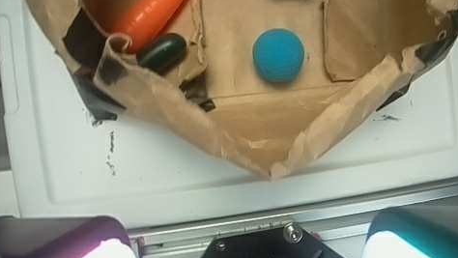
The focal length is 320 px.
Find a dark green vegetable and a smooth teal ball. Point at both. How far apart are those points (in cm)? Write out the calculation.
Dark green vegetable: at (160, 52), depth ≈ 24.6 cm
Smooth teal ball: at (277, 56), depth ≈ 24.1 cm
Offset across the image ≈ 9.0 cm
Depth offset = 24.6 − 24.1 = 0.5 cm
Total distance = √(offset across the image² + depth offset²) = √(9.0² + 0.5²) = 9.0 cm
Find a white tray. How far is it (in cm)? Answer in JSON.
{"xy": [232, 179], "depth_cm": 26.8}
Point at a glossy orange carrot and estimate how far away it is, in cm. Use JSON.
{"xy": [157, 2], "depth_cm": 25.0}
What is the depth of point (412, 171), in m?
0.273
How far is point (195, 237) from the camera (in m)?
0.268
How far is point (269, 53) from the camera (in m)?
0.242
